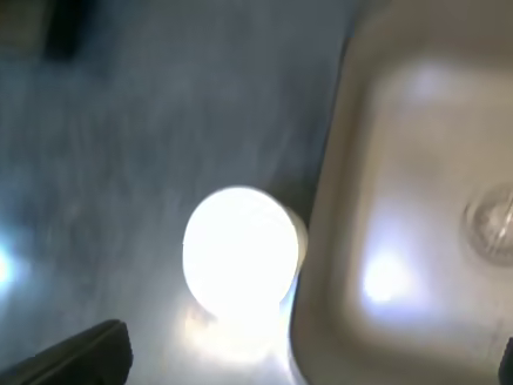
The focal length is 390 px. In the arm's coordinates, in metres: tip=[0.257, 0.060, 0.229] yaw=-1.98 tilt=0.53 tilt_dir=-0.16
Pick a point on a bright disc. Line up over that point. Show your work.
Bright disc: at (240, 254)
Spot straight below the gripper: (356, 263)
Error right in the picture ~ -0.065 m
Error up in the picture ~ 0.012 m
Picture right, in the arm's axes = (cos(yaw), sin(yaw)) = (cos(-1.98), sin(-1.98)) = (-0.398, -0.917)
Picture up, in the arm's axes = (-sin(yaw), cos(yaw)) = (0.917, -0.398)
Move = error right * picture right + error up * picture up = -0.065 * (-0.398, -0.917) + 0.012 * (0.917, -0.398) = (0.037, 0.055) m
New position = tip + move = (0.257, 0.060) + (0.037, 0.055) = (0.294, 0.115) m
Distance to move = sqrt(0.037**2 + 0.055**2) = 0.066 m
Already lined up (within 0.02 m)? 0.066 >= 0.02, so no
